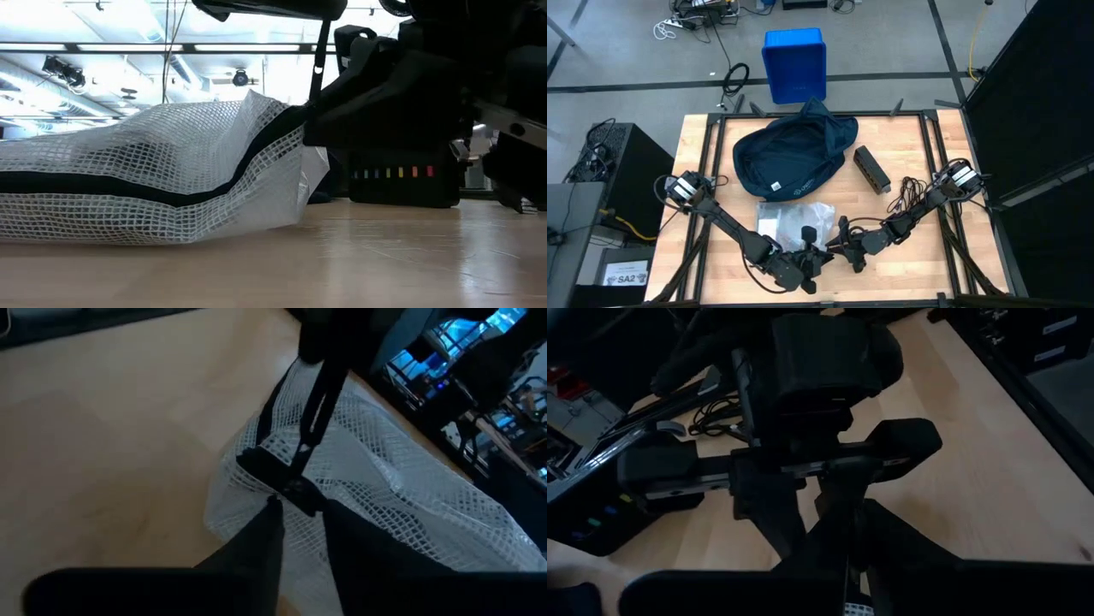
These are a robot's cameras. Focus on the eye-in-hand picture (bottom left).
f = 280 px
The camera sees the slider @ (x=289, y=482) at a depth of 11 centimeters.
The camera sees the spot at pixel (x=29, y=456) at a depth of 12 centimeters.
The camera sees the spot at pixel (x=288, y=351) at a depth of 37 centimeters.
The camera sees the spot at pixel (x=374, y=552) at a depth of 6 centimeters.
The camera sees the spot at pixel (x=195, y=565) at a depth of 14 centimeters.
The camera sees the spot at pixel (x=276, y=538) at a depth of 8 centimeters.
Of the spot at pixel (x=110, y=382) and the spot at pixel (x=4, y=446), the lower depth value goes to the spot at pixel (x=4, y=446).
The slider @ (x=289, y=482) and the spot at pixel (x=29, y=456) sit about 12 centimeters from each other.
